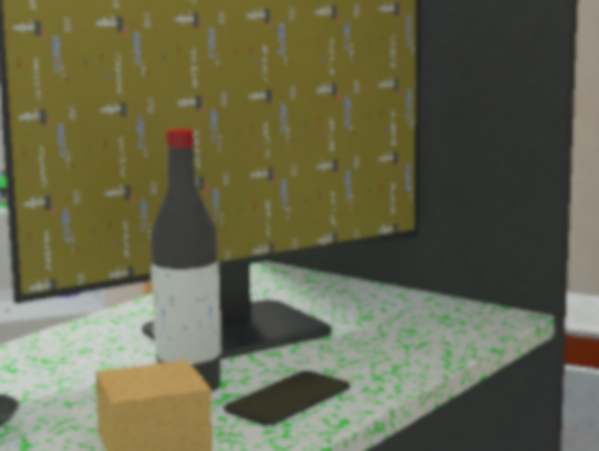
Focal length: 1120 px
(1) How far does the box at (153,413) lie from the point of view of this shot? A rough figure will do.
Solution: Close to 4 ft.
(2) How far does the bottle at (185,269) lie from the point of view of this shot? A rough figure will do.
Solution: 4 ft.
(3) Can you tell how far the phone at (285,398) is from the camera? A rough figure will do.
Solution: About 4 ft.
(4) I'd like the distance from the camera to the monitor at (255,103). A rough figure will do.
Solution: Approximately 5 ft.
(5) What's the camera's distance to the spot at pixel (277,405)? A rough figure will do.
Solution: Roughly 4 ft from the viewpoint.
